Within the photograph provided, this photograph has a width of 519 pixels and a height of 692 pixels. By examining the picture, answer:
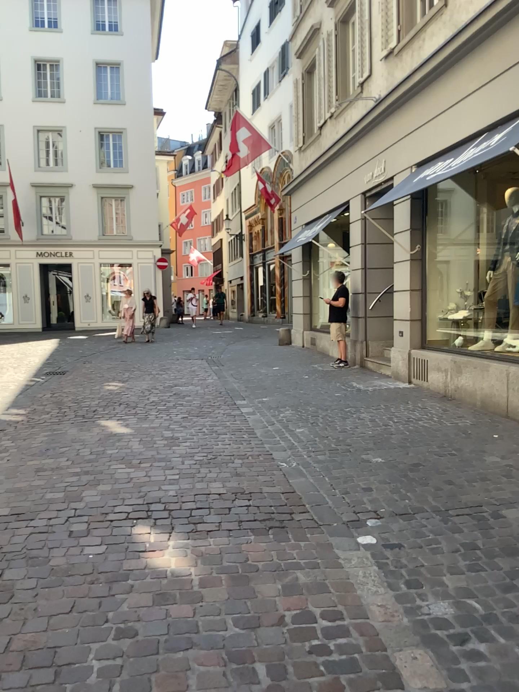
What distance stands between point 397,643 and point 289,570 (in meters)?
0.67

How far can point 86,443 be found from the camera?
4.89 meters

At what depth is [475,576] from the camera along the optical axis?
2672 mm

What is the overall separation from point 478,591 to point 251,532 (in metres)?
1.19

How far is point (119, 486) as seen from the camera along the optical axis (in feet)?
12.7

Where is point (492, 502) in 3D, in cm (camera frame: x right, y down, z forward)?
(142, 97, 353)

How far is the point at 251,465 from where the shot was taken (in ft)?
14.6

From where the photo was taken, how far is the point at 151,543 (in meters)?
3.00

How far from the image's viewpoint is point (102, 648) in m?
2.12

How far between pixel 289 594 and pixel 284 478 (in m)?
1.63

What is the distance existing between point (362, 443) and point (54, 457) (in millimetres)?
2535

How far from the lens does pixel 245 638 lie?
218cm

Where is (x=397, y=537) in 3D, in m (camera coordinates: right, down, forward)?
(0.74, 1.04, 3.10)

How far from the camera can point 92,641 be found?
2.17 metres

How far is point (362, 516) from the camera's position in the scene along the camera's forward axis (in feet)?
11.2

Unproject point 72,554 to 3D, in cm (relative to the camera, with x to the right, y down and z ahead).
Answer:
(-94, 105, 288)
